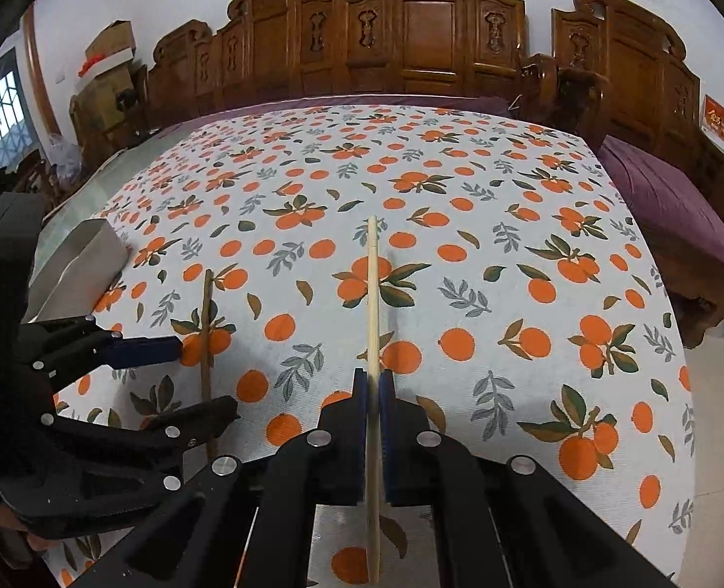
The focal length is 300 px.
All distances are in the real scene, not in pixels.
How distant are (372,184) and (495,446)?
0.255 metres

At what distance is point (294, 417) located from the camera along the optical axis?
0.493 ft

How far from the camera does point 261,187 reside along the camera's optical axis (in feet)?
1.045

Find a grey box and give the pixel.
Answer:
[87,263]

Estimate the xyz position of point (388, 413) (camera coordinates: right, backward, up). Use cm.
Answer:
(0.8, -8.4, -3.5)

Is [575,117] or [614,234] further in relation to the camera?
[575,117]

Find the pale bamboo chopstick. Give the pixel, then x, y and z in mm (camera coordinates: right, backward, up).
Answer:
(372,288), at (6, -160, 3)

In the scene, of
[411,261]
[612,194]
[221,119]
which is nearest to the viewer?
[411,261]

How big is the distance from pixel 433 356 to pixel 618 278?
18.0 cm

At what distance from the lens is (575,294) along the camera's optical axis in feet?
0.591

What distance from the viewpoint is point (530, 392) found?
0.142 metres

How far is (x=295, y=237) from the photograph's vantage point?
0.248 m

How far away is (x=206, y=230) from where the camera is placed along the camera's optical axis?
0.278 meters

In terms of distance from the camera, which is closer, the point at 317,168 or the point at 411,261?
the point at 411,261

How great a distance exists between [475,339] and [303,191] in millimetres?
225

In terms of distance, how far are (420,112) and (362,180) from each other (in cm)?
27.1

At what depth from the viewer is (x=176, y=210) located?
12.74 inches

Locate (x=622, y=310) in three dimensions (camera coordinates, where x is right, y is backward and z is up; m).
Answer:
(0.196, -0.165, -0.010)

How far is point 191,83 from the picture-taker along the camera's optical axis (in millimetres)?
1202
